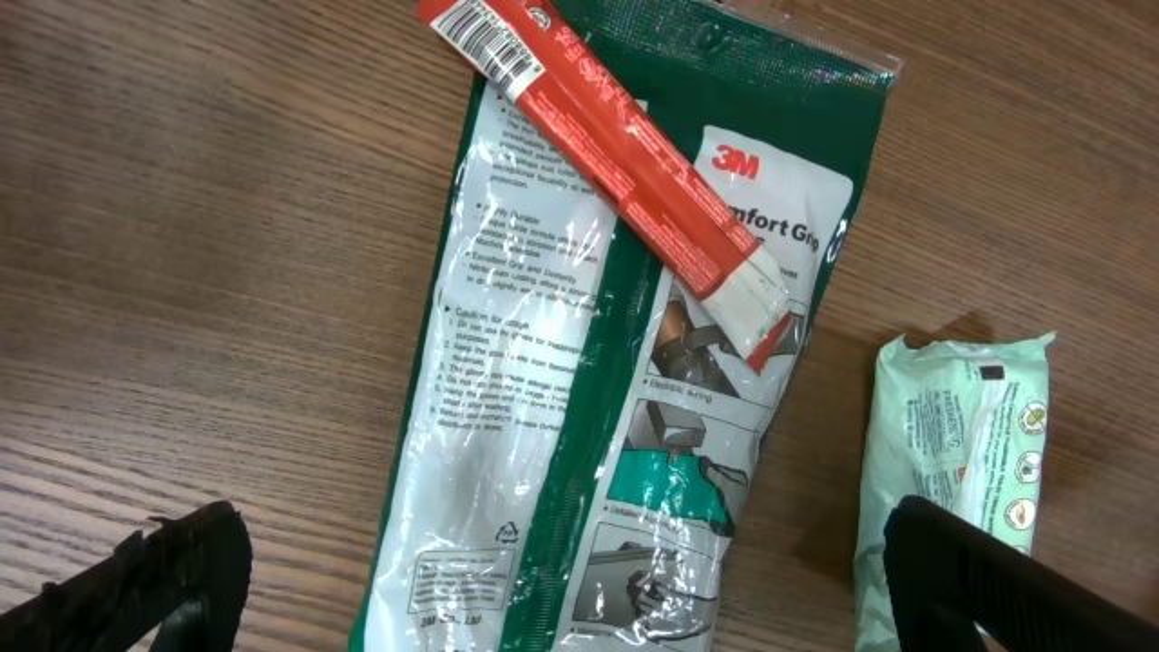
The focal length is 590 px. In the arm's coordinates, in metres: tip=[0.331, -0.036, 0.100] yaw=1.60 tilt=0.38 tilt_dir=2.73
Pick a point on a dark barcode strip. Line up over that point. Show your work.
Dark barcode strip: pixel (473, 28)
Where the gripper would land: (527, 394)
Error right in the image ≈ -0.016 m
Error up in the image ≈ 0.111 m
Image right, in the arm's axes = (cos(yaw), sin(yaw)) = (cos(1.60), sin(1.60)) = (-0.029, 1.000)
Image up, in the arm's axes = (-sin(yaw), cos(yaw)) = (-1.000, -0.029)
Move = error right × image right + error up × image up = -0.016 × (-0.029, 1.000) + 0.111 × (-1.000, -0.029) = (-0.111, -0.019) m
Target = tip + move = (0.331, -0.036) + (-0.111, -0.019) = (0.220, -0.055) m
Distance to move = √((-0.111)² + (-0.019)²) = 0.113 m
Already lined up (within 0.02 m)? 0.113 ≥ 0.02, so no
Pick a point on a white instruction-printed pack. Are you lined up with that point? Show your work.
White instruction-printed pack: pixel (593, 406)
Where the gripper would land: (527, 394)
Error right in the image ≈ 0.023 m
Error up in the image ≈ -0.006 m
Image right, in the arm's axes = (cos(yaw), sin(yaw)) = (cos(1.60), sin(1.60)) = (-0.029, 1.000)
Image up, in the arm's axes = (-sin(yaw), cos(yaw)) = (-1.000, -0.029)
Move = error right × image right + error up × image up = 0.023 × (-0.029, 1.000) + (-0.006) × (-1.000, -0.029) = (0.005, 0.023) m
Target = tip + move = (0.331, -0.036) + (0.005, 0.023) = (0.336, -0.013) m
Distance to move = √(0.005² + 0.023²) = 0.024 m
Lined up (within 0.02 m)? 0.024 ≥ 0.02, so no
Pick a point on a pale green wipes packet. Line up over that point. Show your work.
Pale green wipes packet: pixel (955, 441)
Where the gripper would land: (527, 394)
Error right in the image ≈ 0.151 m
Error up in the image ≈ -0.018 m
Image right, in the arm's axes = (cos(yaw), sin(yaw)) = (cos(1.60), sin(1.60)) = (-0.029, 1.000)
Image up, in the arm's axes = (-sin(yaw), cos(yaw)) = (-1.000, -0.029)
Move = error right × image right + error up × image up = 0.151 × (-0.029, 1.000) + (-0.018) × (-1.000, -0.029) = (0.014, 0.152) m
Target = tip + move = (0.331, -0.036) + (0.014, 0.152) = (0.345, 0.116) m
Distance to move = √(0.014² + 0.152²) = 0.153 m
Already lined up (within 0.02 m)? 0.153 ≥ 0.02, so no
